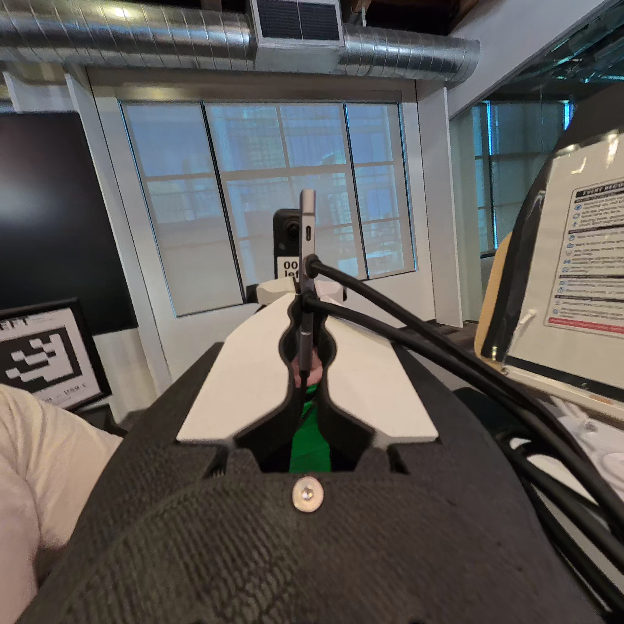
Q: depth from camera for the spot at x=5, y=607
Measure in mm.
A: 215mm.
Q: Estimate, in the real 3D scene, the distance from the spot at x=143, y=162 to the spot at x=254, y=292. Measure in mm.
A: 3115mm.
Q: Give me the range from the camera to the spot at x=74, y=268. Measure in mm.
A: 1156mm.
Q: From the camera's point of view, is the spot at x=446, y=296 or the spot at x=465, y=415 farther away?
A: The spot at x=446, y=296.
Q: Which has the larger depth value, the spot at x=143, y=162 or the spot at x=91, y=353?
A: The spot at x=143, y=162.
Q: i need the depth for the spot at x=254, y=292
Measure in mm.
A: 209mm.
